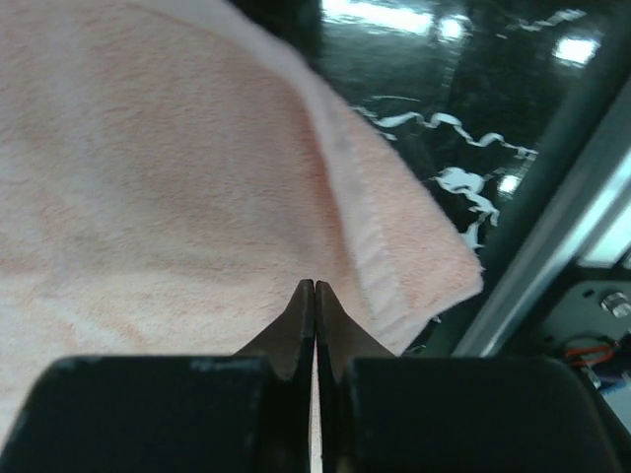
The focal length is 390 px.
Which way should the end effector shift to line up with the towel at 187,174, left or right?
Left
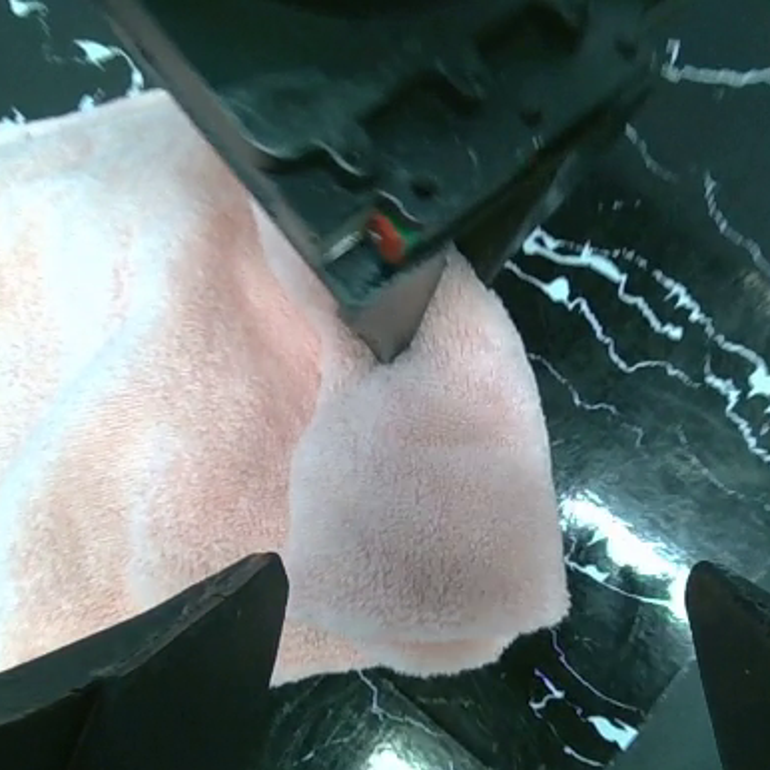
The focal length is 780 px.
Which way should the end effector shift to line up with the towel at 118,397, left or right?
Left
